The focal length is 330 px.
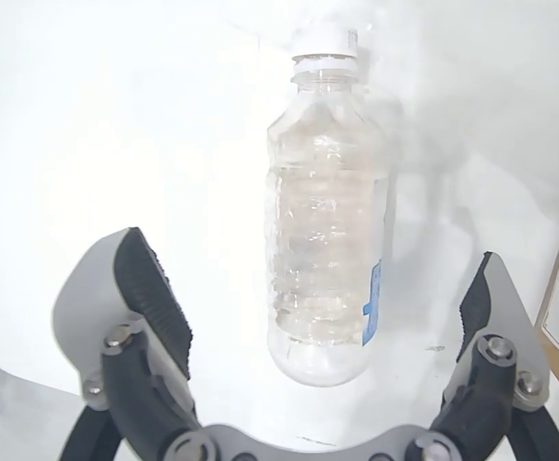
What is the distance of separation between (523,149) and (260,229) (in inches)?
6.52

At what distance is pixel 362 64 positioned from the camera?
0.569 ft

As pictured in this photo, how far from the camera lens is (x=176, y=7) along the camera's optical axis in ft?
0.613

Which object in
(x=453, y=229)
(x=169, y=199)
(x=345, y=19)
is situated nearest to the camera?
(x=345, y=19)

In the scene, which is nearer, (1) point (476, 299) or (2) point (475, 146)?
(1) point (476, 299)

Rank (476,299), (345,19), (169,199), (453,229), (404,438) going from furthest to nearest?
1. (169,199)
2. (453,229)
3. (345,19)
4. (476,299)
5. (404,438)

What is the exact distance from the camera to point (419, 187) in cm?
18.8

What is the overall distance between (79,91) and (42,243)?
0.128 metres

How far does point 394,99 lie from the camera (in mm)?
176

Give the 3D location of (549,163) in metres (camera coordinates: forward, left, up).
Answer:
(0.165, -0.152, 0.038)

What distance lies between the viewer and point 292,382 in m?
0.267

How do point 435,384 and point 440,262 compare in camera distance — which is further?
point 435,384

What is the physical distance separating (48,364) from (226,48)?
1.098ft

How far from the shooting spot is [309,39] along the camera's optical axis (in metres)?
0.130

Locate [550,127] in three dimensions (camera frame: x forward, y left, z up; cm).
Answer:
(15.9, -14.7, 5.6)

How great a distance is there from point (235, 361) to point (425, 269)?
170 millimetres

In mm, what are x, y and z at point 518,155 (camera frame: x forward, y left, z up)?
(168, -134, 42)

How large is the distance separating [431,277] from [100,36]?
0.254 metres

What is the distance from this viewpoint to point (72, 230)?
26.2 cm

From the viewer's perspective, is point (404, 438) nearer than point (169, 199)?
Yes

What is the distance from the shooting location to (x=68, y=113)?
226 mm

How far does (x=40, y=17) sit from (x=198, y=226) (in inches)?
6.27

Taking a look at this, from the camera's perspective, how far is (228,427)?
0.063 meters
